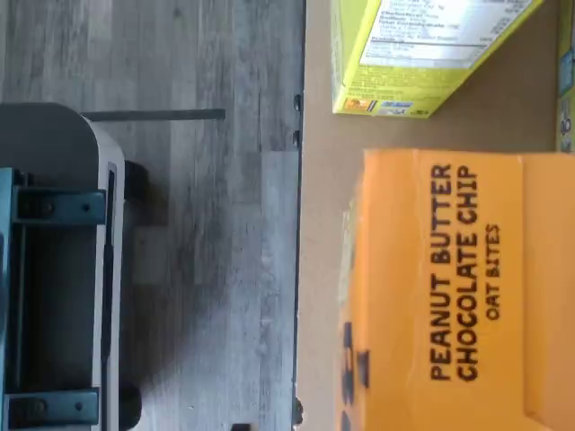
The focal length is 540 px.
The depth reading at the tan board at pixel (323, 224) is 0.27 m.
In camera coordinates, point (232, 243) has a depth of 0.99 m.
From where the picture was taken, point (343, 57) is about 0.22 m away.
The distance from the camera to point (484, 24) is 0.17 m.
